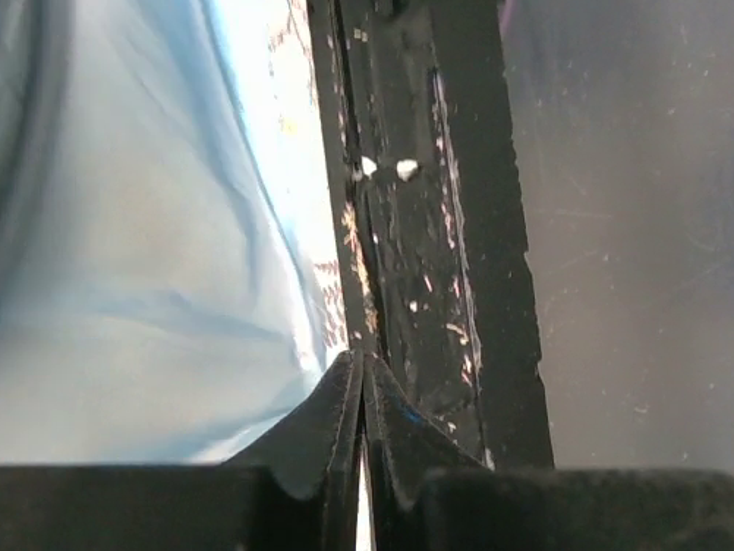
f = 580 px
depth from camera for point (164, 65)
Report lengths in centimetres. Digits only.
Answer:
33.2
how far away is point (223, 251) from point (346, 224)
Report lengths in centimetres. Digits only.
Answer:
8.0
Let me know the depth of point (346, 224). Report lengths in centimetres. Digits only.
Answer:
37.2
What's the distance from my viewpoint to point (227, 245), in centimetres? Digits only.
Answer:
34.1
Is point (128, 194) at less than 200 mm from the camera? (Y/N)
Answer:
N
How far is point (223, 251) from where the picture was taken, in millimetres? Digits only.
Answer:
340
